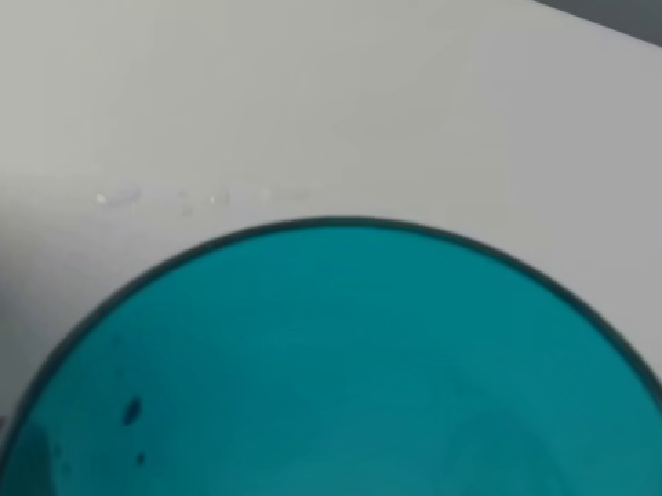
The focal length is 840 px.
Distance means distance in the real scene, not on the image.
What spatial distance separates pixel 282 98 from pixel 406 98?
3.9 cm

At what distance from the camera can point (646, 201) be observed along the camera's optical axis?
0.244 meters

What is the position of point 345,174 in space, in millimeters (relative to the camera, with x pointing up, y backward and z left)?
(22, -248, -4)

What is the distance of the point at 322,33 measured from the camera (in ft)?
0.931

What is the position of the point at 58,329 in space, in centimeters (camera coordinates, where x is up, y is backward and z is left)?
(-2.1, -21.5, 6.9)

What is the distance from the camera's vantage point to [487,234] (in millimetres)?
236

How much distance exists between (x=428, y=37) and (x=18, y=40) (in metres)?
0.136

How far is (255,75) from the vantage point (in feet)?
0.891

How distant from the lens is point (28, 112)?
25.9 centimetres

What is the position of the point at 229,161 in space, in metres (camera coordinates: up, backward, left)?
(0.026, -0.249, 0.030)

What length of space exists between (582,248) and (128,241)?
0.125 meters

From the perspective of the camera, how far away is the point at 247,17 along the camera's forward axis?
0.288m

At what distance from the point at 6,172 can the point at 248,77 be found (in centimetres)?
8.0

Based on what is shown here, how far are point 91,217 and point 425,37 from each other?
12.6 cm

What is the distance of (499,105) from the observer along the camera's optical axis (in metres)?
0.265

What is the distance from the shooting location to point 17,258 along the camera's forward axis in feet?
0.745

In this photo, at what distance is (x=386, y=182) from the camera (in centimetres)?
24.6

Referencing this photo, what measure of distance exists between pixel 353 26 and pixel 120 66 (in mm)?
79
